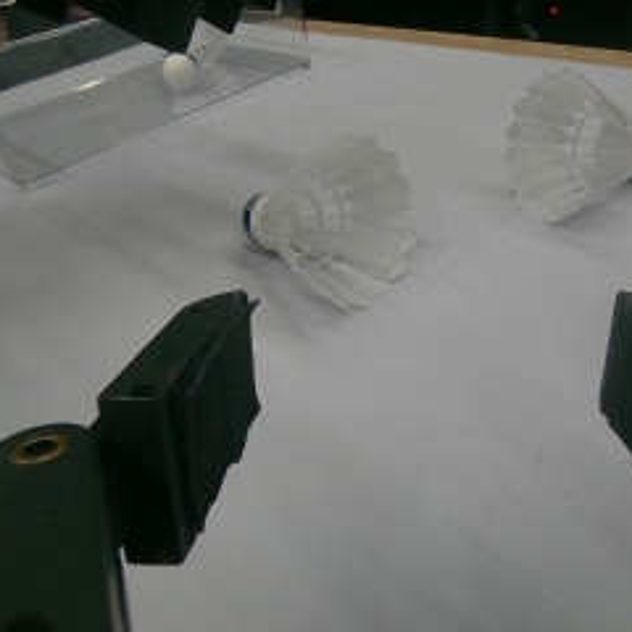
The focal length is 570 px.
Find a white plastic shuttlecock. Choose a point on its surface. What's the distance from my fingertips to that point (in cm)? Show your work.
Where the fingertips would meet: at (428, 349), depth ≈ 11.2 cm
White plastic shuttlecock: at (583, 148), depth ≈ 25.6 cm
Ahead = object depth − fingertip depth = 25.6 − 11.2 = 14.4 cm
Right of the fingertips ≈ 8.1 cm
Down from the fingertips ≈ -8.1 cm
Total distance = √(ahead² + right² + down²) = √(14.4² + 8.1² + (-8.1)²) = 18.4 cm
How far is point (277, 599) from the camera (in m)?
0.14
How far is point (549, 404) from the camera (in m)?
0.18
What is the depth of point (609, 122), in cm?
23.8
